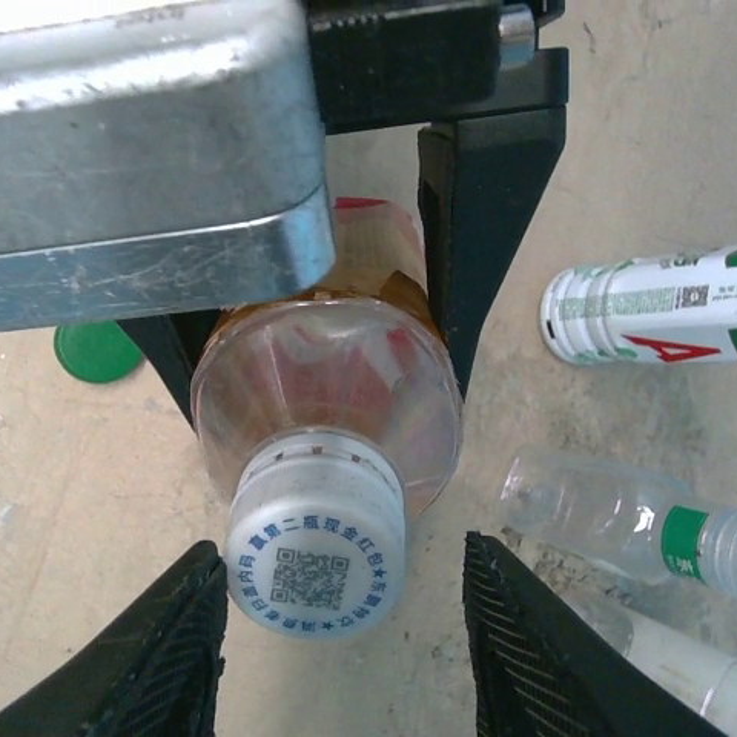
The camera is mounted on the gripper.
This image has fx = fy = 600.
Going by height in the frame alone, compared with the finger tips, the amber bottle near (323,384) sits higher.
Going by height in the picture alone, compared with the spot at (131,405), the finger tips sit lower.
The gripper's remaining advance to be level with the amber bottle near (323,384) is 4 cm.
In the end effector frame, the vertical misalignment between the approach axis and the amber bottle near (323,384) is 1 cm up.
